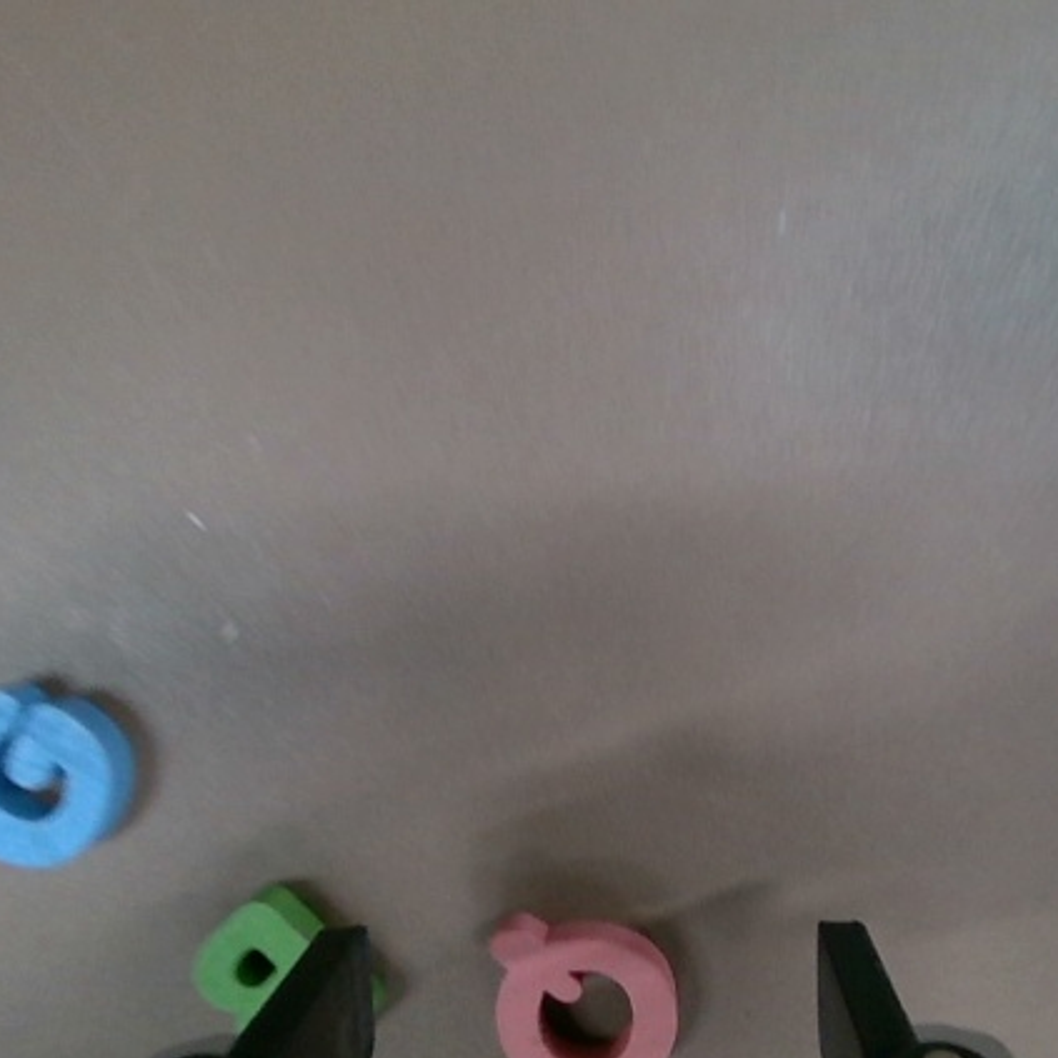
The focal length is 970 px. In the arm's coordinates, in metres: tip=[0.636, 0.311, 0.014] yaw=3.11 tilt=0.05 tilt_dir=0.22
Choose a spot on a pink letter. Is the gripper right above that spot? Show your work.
Pink letter: pixel (579, 1004)
Where the gripper would land: (597, 934)
Gap right in the image ≈ -0.004 m
Gap up in the image ≈ -0.017 m
Image right, in the arm's axes = (cos(yaw), sin(yaw)) = (cos(3.11), sin(3.11)) = (-1.000, 0.032)
Image up, in the arm's axes = (-sin(yaw), cos(yaw)) = (-0.032, -1.000)
Move = gap right × image right + gap up × image up = -0.004 × (-1.000, 0.032) + (-0.017) × (-0.032, -1.000) = (0.005, 0.017) m
Target = tip + move = (0.636, 0.311) + (0.005, 0.017) = (0.641, 0.328) m
Distance to move = √(0.005² + 0.017²) = 0.018 m
Lined up (within 0.02 m)? 0.018 < 0.02, so yes
